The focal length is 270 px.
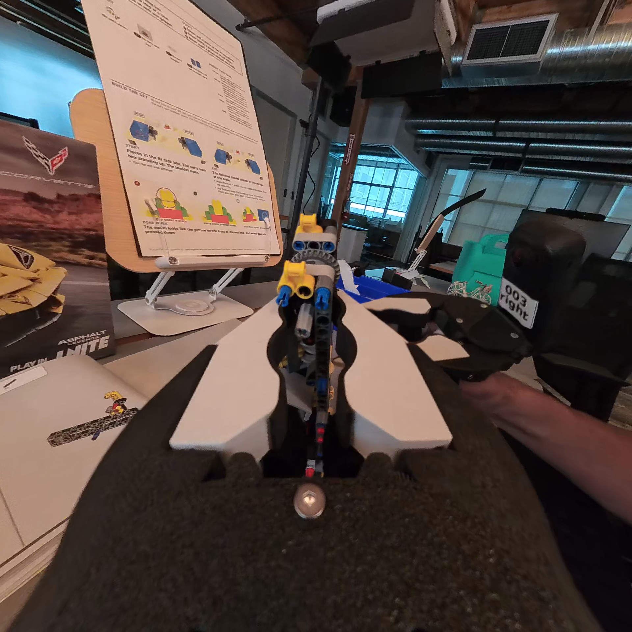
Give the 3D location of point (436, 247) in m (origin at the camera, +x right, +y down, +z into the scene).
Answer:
(1.886, -1.081, 4.156)

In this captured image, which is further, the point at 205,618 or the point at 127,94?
the point at 127,94

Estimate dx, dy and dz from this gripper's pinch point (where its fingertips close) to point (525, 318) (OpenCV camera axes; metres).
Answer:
(0.167, 0.016, 0.060)

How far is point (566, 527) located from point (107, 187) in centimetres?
63.2

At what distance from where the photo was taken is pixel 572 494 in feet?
0.94

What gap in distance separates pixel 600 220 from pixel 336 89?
6.58 meters

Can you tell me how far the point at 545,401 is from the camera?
276 millimetres

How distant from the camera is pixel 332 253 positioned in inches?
5.48

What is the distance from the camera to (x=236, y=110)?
20.41 inches

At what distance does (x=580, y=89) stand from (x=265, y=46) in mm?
4468

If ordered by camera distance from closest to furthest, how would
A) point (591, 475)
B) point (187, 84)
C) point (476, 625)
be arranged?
point (476, 625) → point (591, 475) → point (187, 84)

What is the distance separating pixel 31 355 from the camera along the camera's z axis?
298 mm

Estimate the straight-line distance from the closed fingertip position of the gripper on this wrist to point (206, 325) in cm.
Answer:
41.2

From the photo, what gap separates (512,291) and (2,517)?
41.4 centimetres

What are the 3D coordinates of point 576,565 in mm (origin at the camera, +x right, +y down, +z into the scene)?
(215, 205, 219)

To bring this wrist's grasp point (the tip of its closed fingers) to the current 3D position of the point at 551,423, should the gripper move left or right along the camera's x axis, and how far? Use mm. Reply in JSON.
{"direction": "right", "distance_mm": 244}

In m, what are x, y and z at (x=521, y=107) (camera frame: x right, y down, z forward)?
(3.284, -3.321, 4.229)

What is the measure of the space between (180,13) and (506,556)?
0.72 metres

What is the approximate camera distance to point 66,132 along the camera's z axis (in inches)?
116.84

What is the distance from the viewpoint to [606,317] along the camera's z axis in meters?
0.98

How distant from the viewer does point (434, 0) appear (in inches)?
19.42

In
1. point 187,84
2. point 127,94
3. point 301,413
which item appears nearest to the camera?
point 301,413

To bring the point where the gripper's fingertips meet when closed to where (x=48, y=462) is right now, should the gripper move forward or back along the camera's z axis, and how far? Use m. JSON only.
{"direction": "forward", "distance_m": 0.068}

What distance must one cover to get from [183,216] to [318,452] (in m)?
0.41

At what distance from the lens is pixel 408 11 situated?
0.48 metres

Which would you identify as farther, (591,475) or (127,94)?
(127,94)

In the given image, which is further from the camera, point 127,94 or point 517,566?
point 127,94
